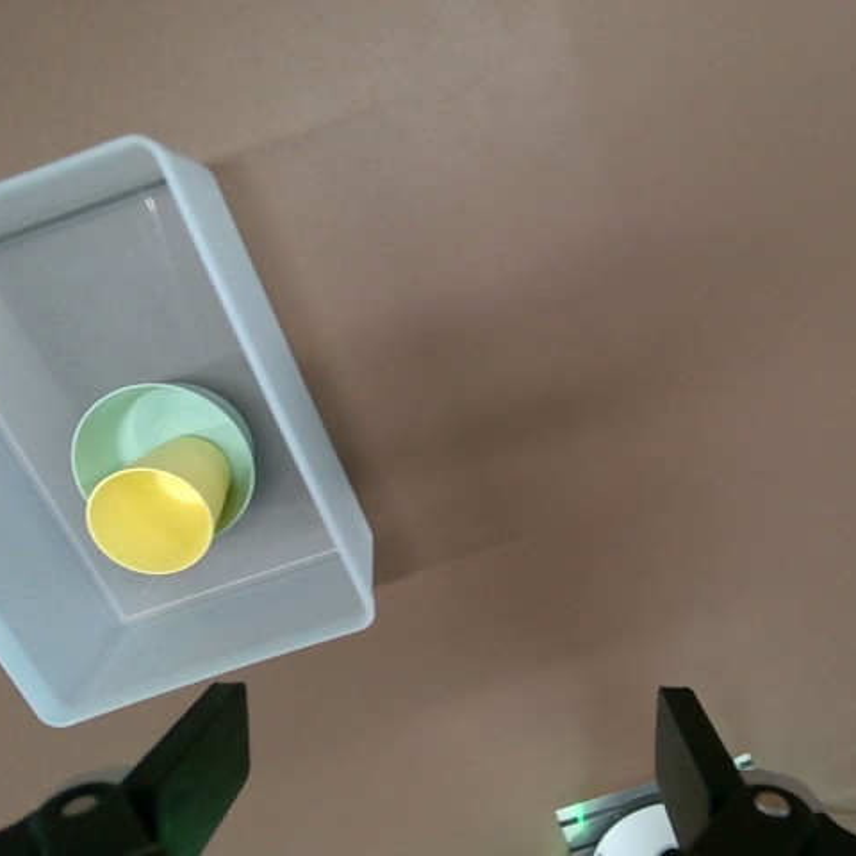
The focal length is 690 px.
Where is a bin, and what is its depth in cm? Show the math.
Position in the image: (279, 402)
Edge pixels: (14, 179), (197, 682)
Size in the image = √((197 - 14)² + (682 - 179)²) = 535 px
Real size ≈ 32.5 cm
Depth = focal length × real size / size in the image = 690 × 32.5 / 535 = 41.9 cm
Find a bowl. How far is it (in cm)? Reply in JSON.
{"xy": [138, 423], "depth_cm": 50.7}
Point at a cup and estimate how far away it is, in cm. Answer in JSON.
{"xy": [156, 514], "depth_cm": 45.7}
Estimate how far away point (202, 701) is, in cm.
13.8
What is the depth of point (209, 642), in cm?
49.7
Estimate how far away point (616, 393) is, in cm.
52.8
